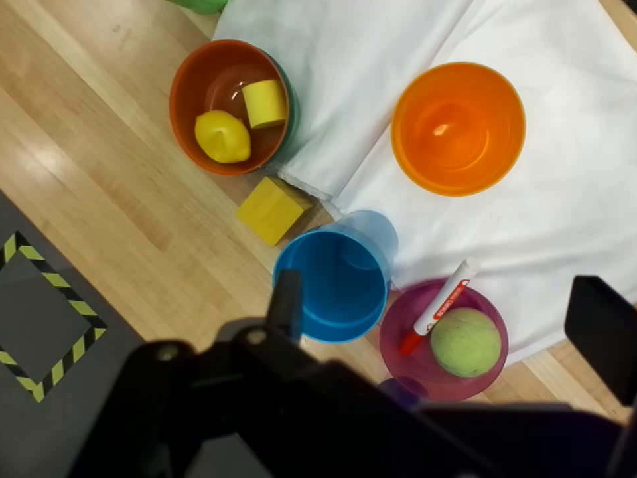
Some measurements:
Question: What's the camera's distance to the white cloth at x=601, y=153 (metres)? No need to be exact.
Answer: Around 0.43 m.

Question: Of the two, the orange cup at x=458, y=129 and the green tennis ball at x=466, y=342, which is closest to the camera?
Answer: The orange cup.

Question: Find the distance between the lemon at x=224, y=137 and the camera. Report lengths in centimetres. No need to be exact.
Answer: Around 46 cm.

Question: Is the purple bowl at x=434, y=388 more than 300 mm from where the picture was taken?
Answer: Yes.

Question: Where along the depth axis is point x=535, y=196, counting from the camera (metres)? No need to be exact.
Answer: Around 0.45 m.

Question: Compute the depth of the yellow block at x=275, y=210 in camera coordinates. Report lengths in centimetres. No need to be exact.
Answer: Around 47 cm.

